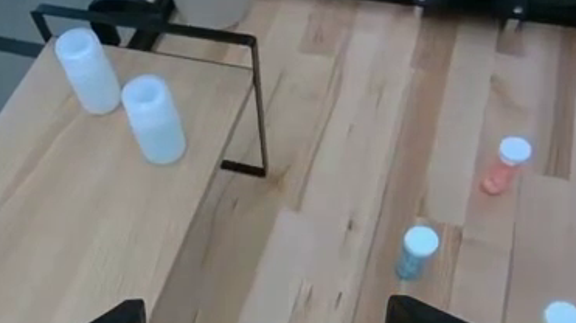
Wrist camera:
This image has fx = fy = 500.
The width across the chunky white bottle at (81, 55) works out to 3.3 cm.
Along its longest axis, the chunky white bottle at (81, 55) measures 6.6 cm.
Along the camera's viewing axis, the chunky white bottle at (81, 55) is 36.0 cm out.
